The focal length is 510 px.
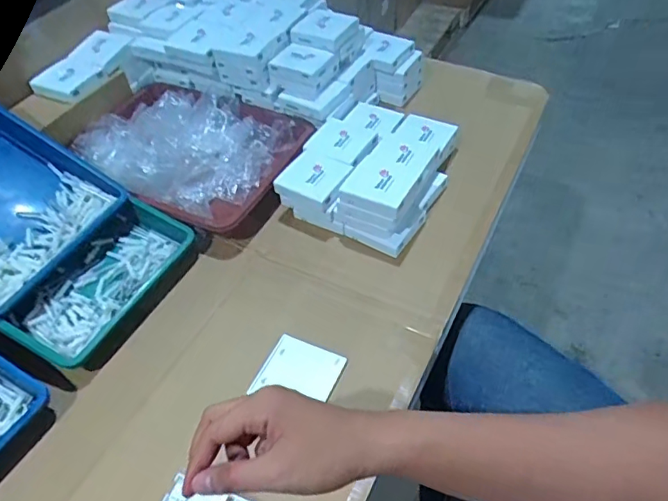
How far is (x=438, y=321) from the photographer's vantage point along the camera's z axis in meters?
0.620

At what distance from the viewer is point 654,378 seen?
134.9 cm

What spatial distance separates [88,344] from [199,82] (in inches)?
18.57

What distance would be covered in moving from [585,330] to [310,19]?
1157 mm

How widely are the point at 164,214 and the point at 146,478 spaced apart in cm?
33.3

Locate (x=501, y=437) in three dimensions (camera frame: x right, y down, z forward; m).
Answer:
(0.121, 0.136, 0.370)

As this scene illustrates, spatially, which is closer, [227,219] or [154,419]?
[154,419]

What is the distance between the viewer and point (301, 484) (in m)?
0.349

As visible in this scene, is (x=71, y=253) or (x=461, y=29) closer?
(x=71, y=253)

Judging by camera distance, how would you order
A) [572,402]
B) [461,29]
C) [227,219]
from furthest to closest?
[461,29] > [227,219] > [572,402]

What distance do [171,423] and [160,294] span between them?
178 mm

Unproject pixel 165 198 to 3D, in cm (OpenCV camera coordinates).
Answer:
(-24.6, -7.5, 74.4)

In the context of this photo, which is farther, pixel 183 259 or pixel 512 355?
pixel 183 259

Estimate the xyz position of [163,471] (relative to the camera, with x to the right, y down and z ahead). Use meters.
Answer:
(-0.189, 0.246, 0.567)

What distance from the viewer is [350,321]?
0.652 metres

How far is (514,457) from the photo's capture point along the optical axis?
36.7 centimetres

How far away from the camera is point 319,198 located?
0.686 m

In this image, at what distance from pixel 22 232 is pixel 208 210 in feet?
0.791

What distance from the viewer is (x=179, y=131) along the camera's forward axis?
778 mm

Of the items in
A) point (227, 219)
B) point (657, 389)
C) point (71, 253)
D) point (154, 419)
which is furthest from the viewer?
point (657, 389)

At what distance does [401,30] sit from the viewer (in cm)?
211.1

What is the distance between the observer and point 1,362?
56.8 centimetres

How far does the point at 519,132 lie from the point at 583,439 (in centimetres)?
71.2
